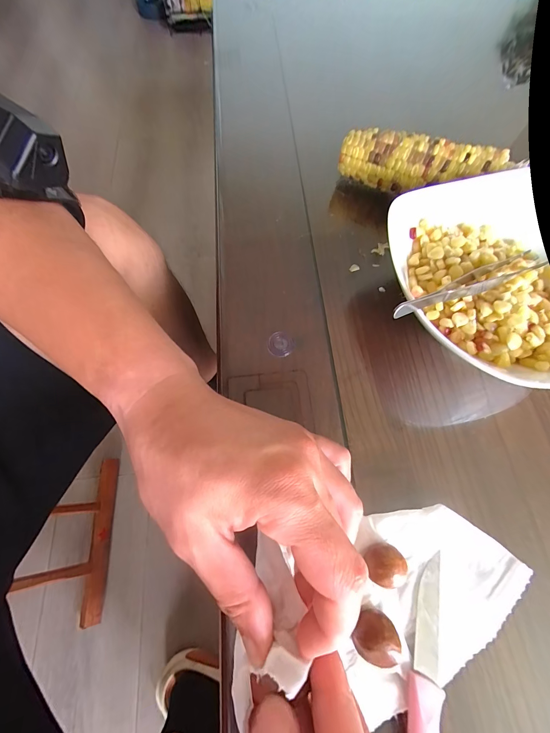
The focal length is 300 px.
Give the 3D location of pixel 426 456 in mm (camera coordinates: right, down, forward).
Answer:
(112, 67, 221)

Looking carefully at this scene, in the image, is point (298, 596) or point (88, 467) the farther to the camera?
point (88, 467)

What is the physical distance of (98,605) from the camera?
0.568m

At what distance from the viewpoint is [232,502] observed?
122 mm

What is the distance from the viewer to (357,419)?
9.13 inches

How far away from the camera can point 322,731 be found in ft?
0.378

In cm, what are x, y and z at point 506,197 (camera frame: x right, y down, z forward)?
(20.1, -14.7, 25.7)

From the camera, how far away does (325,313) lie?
265 mm

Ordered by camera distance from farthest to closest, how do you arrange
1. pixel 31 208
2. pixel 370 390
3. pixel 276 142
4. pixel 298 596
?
pixel 276 142, pixel 370 390, pixel 31 208, pixel 298 596

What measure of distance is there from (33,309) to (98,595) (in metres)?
0.658

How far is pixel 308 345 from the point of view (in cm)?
25.3

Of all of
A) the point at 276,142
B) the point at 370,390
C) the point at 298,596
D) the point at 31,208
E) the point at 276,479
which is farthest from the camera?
the point at 276,142

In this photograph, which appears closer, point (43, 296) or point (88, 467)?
point (43, 296)

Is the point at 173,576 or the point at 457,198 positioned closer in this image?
the point at 457,198

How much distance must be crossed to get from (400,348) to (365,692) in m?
0.222

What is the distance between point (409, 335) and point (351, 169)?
0.595 ft

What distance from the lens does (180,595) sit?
23.73 inches

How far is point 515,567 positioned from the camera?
0.591 ft

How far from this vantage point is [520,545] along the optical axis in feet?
0.651

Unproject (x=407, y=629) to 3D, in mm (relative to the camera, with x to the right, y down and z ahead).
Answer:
(77, 154, 176)

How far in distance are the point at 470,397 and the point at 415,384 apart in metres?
0.044

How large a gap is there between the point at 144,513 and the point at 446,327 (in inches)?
28.01

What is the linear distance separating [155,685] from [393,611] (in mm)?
616
